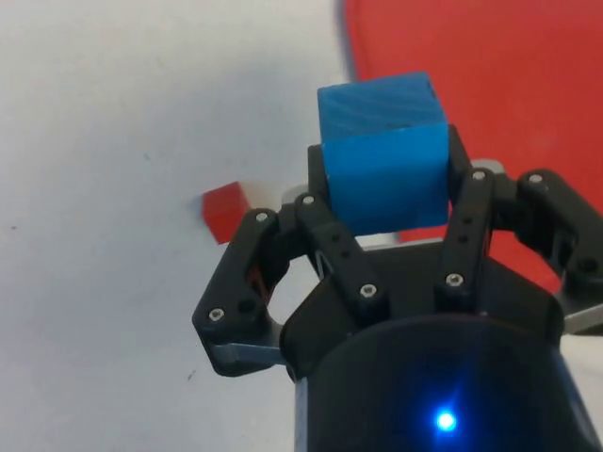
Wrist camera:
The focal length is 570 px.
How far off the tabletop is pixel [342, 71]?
0.000 m
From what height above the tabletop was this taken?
0.354 m
